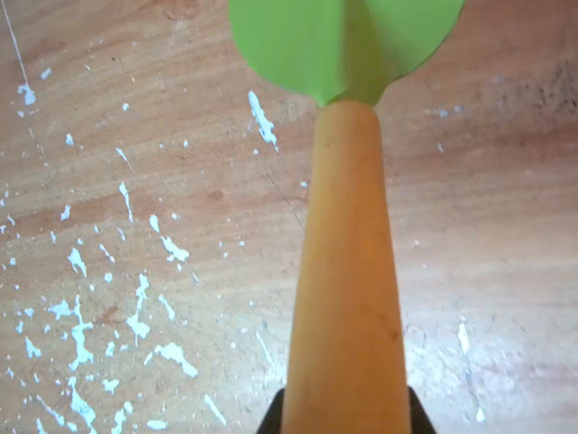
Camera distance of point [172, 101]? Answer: 22.3 cm
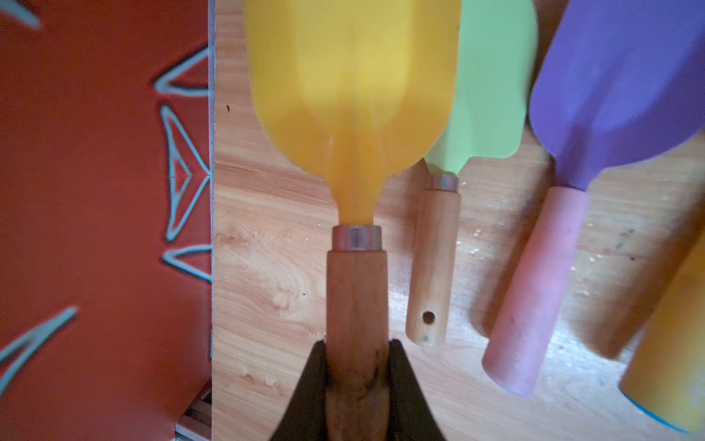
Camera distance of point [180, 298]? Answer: 24.4 cm
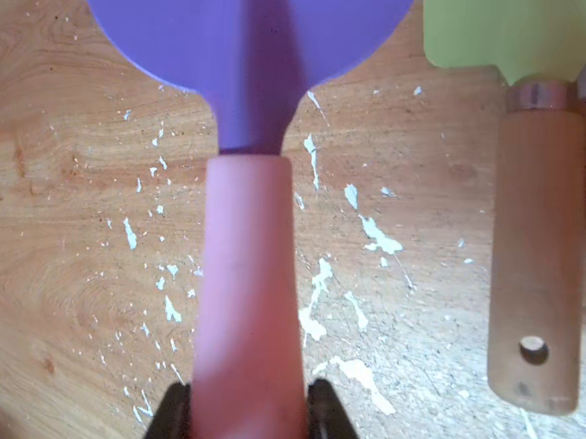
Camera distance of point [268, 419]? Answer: 7.3 cm
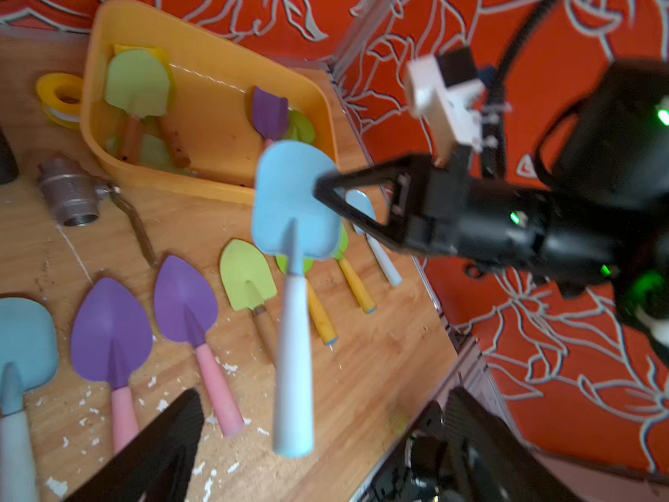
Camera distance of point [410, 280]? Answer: 63.4 cm
